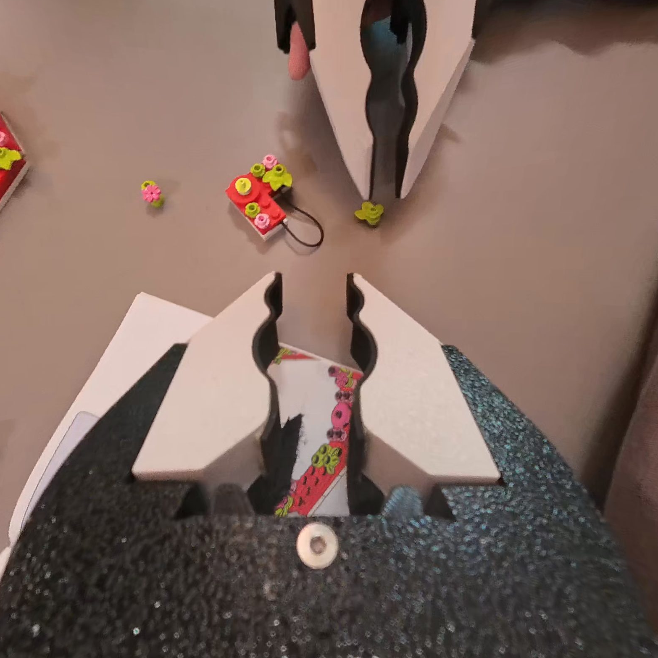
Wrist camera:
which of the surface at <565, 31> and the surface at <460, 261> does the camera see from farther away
The surface at <565, 31>
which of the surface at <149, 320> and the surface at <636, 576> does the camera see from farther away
The surface at <149, 320>
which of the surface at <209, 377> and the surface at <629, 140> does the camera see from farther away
The surface at <629, 140>
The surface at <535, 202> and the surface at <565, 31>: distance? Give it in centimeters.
12.3 centimetres
